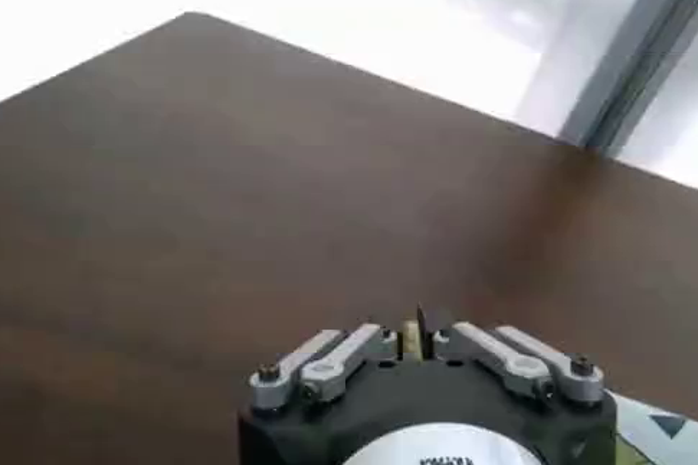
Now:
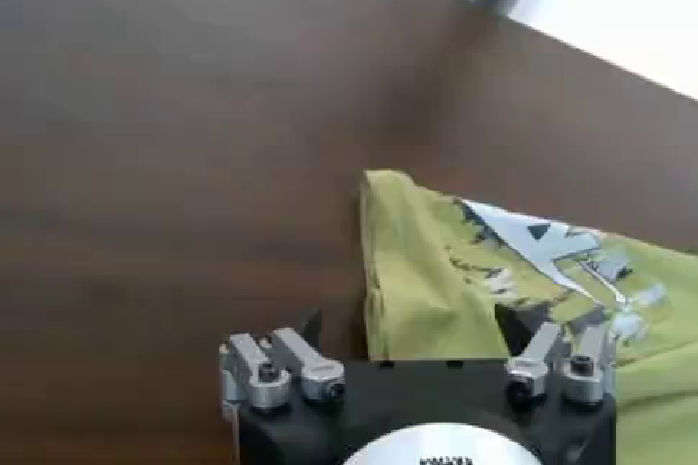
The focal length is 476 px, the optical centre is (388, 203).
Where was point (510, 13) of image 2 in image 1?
[618, 155]
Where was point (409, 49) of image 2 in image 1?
[477, 180]
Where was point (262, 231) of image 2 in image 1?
[241, 351]
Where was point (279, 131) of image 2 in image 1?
[302, 248]
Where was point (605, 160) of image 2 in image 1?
out of view
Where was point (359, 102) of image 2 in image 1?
[403, 227]
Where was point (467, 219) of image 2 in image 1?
hidden
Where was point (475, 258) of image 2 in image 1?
hidden
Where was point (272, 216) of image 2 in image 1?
[260, 336]
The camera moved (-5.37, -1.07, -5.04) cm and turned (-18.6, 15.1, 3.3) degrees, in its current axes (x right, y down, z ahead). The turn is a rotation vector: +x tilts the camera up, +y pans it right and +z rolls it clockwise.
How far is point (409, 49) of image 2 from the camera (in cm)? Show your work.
Same point in image 1: (477, 180)
Lens distortion: small
With the camera's turn undone = (477, 180) rotated by (18.6, -15.1, -3.3) degrees = (345, 16)
Shift in x = 345 - 409 = -64 px
Pixels from centre = 345 - 388 = -43 px
Depth = (focal length × move right - pixels from centre × move ahead) / shift = (476 × (-5.37) - (-43) × (-5.04)) / (-64) = (-2556.12 - 216.72) / (-64) = -2772.84 / (-64) = 43.3 cm
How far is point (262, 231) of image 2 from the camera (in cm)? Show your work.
Same point in image 1: (241, 351)
Lens distortion: small
With the camera's turn undone = (241, 351) rotated by (18.6, -15.1, -3.3) degrees = (105, 212)
Shift in x = 105 - 262 = -157 px
Pixels from centre = 105 - 388 = -283 px
Depth = (focal length × move right - pixels from centre × move ahead) / shift = (476 × (-5.37) - (-283) × (-5.04)) / (-157) = (-2556.12 - 1426.32) / (-157) = -3982.44 / (-157) = 25.4 cm
